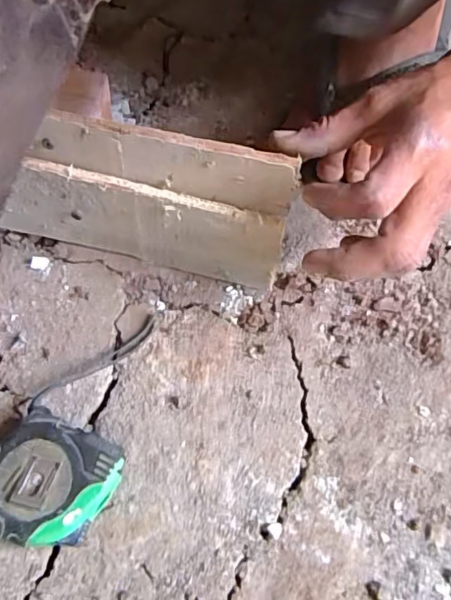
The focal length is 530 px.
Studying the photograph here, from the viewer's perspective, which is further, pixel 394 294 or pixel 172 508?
pixel 394 294

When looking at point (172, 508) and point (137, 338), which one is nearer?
point (172, 508)

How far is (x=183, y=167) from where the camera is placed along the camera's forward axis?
32.0 cm

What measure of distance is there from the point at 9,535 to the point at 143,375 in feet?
0.41

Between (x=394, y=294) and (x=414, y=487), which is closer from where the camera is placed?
(x=414, y=487)

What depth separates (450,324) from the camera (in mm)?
402

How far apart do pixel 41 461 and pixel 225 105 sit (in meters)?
0.35

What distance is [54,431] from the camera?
1.007ft

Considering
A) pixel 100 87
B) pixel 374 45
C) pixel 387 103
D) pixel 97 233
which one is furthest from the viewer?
pixel 374 45

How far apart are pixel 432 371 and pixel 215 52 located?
37.1 cm

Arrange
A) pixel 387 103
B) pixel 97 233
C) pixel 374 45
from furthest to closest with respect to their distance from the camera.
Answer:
pixel 374 45
pixel 97 233
pixel 387 103

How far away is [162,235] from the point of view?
0.37 metres

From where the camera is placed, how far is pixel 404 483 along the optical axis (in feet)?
1.15

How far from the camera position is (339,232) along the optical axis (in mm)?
433

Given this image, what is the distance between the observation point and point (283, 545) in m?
0.32

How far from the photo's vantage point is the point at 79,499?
0.954ft

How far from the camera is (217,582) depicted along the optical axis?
1.012 feet

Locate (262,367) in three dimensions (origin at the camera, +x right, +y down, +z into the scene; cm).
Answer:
(2.6, 4.8, 37.4)

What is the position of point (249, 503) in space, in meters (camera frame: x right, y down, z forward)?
(0.015, 0.129, 0.332)

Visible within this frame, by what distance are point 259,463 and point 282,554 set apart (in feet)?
0.18

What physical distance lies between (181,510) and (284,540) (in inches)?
2.59

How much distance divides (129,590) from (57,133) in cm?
27.3

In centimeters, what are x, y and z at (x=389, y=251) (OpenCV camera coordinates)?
(8.7, -2.5, 28.4)
